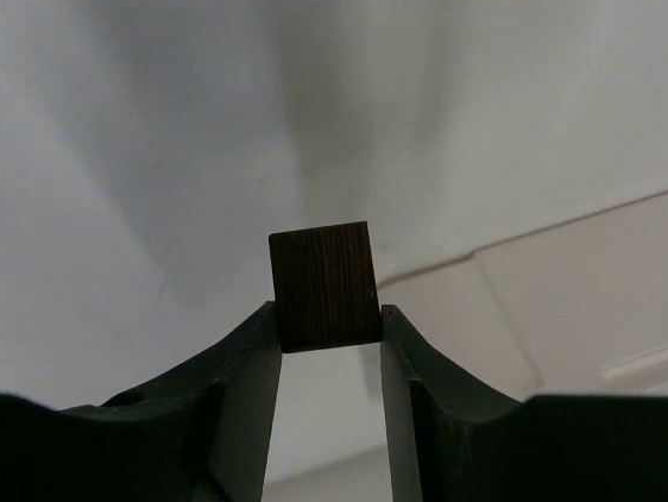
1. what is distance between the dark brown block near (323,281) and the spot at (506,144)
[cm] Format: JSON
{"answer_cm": 9.8}
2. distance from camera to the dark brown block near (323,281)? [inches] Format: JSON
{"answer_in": 5.3}
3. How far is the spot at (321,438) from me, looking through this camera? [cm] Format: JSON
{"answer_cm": 41.8}
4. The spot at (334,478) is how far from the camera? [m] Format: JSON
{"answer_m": 0.505}
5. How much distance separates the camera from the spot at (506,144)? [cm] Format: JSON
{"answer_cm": 18.0}
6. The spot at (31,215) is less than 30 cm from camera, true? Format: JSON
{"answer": true}
